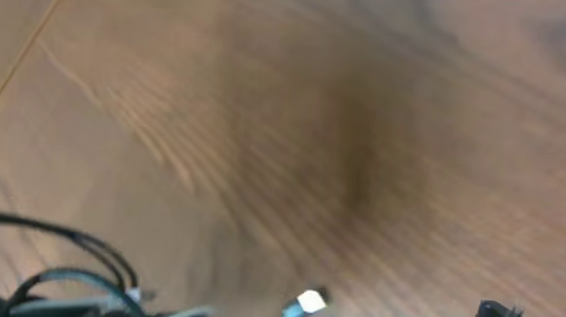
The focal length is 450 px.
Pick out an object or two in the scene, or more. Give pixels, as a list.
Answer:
- black cable (7, 269)

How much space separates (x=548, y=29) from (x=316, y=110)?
17.9 centimetres

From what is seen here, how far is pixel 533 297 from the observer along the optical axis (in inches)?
10.30

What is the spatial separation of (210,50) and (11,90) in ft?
1.44

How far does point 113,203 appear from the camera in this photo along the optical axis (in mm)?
499

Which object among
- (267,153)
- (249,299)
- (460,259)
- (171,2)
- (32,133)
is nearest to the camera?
(460,259)

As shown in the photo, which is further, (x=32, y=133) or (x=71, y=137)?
(x=32, y=133)

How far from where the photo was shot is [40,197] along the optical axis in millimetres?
583

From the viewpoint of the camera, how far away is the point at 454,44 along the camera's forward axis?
0.35m

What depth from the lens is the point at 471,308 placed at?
0.28 meters

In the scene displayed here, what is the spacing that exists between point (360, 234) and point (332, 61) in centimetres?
16.2

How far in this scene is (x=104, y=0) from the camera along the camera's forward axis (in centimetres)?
67.3

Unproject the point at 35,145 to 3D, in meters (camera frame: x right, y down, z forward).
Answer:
(-0.354, -0.018, 0.636)

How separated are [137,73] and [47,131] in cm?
18.2

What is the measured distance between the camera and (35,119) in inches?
26.10

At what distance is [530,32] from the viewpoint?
321mm

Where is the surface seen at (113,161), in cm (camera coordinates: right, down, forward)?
(-19.9, 0.5, 52.6)

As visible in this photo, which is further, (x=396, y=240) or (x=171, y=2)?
(x=171, y=2)
